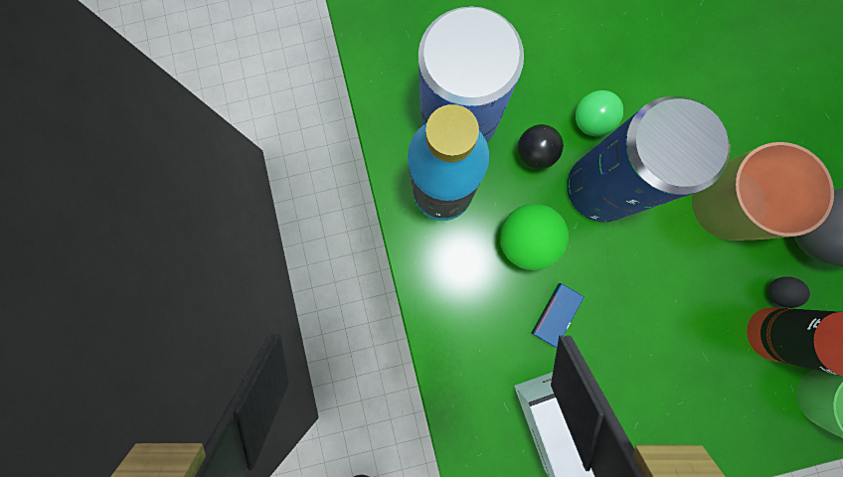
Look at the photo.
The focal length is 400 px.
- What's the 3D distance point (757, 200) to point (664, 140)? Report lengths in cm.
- 19.4 centimetres
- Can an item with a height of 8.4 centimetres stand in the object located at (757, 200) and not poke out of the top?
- nope
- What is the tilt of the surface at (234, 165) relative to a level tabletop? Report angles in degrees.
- 90 deg
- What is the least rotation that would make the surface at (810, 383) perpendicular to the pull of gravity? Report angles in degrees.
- 81 deg
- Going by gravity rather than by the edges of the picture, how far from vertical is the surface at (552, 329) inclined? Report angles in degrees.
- 90 deg
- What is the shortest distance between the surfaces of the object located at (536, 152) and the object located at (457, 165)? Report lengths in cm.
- 4.6 centimetres
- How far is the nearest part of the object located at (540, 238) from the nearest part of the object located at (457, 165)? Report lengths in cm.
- 3.3 centimetres
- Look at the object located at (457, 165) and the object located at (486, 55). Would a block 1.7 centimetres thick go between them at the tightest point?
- nope
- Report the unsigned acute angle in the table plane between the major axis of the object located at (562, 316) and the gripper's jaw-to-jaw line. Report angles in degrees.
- 60 deg
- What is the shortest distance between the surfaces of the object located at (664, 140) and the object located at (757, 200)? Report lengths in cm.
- 4.8 centimetres
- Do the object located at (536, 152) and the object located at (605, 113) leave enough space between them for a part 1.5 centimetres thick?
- yep
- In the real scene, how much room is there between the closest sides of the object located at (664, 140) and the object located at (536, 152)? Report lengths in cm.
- 1.6 centimetres
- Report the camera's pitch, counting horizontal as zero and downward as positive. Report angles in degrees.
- 83 deg
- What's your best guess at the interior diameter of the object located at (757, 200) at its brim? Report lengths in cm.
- 7.0 centimetres
